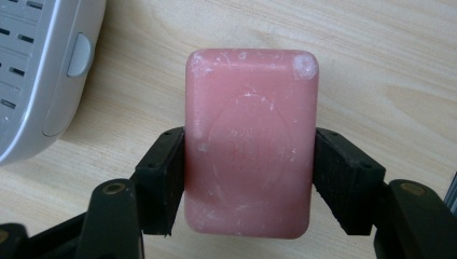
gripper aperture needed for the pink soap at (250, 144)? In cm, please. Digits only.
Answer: 4.8
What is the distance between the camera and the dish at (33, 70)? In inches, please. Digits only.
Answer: 4.3
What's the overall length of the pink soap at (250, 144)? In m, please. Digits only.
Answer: 0.070
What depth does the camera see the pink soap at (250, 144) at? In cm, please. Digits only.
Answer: 8.6
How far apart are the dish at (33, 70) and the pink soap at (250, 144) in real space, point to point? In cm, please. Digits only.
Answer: 10.8
